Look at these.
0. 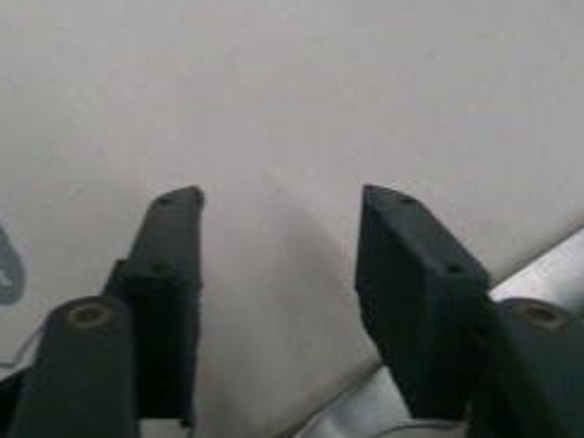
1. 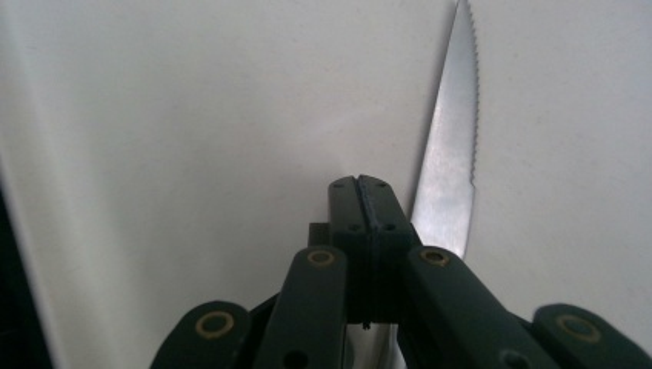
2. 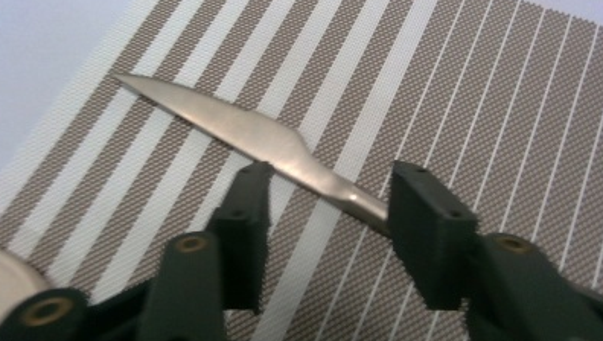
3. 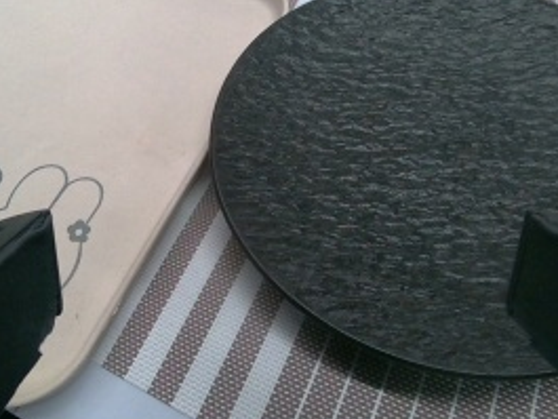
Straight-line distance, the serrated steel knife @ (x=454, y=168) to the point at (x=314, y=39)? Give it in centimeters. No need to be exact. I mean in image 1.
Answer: 7 centimetres
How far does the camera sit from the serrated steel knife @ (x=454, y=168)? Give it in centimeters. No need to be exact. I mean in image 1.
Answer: 12 centimetres
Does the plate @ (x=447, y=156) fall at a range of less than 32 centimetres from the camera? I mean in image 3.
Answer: Yes
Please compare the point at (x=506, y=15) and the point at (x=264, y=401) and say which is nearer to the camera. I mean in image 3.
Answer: The point at (x=264, y=401)
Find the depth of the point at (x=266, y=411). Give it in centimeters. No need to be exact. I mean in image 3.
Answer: 18 centimetres
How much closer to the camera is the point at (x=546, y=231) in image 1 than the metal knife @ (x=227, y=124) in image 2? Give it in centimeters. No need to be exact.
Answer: 4 centimetres
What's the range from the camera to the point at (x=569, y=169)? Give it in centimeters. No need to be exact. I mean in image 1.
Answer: 12 centimetres
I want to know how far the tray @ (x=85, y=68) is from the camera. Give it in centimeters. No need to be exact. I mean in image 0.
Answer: 14 centimetres
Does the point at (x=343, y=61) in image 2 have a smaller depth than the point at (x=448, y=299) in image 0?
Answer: No
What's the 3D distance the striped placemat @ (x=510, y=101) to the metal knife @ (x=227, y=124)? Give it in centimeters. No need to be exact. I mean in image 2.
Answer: 13 centimetres
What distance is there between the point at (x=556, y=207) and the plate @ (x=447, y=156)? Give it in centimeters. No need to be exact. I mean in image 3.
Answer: 5 centimetres
